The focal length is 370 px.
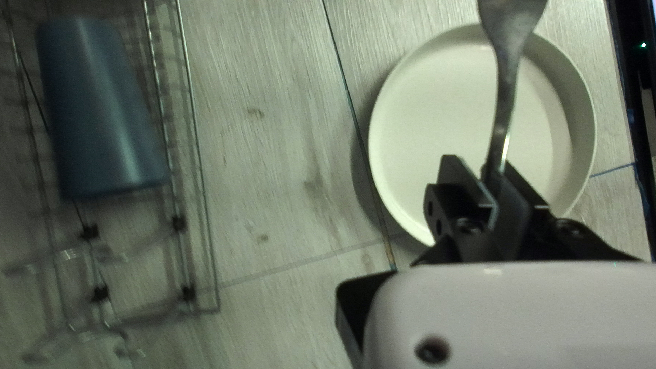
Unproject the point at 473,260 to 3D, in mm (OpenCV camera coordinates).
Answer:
(41, 21, 101)

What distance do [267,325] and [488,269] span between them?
0.384 meters

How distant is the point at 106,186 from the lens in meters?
0.301

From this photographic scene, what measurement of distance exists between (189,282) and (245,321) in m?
0.077

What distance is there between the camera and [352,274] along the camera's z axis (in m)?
0.423

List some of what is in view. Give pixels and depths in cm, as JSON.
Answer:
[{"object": "fork", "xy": [504, 102], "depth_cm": 13.6}]

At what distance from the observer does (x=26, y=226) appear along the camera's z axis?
38.9 cm

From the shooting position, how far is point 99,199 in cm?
39.1

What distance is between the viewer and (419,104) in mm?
407

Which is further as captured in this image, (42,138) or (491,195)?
(42,138)

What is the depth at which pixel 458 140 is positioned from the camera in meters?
0.416

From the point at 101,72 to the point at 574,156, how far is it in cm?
49.5

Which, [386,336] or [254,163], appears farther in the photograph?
[254,163]

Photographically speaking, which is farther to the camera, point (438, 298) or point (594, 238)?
point (594, 238)

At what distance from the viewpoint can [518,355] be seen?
2.49 inches

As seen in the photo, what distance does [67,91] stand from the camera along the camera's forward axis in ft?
0.985

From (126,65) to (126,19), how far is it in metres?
0.067

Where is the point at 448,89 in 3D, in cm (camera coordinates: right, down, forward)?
(13.7, -10.6, 40.8)
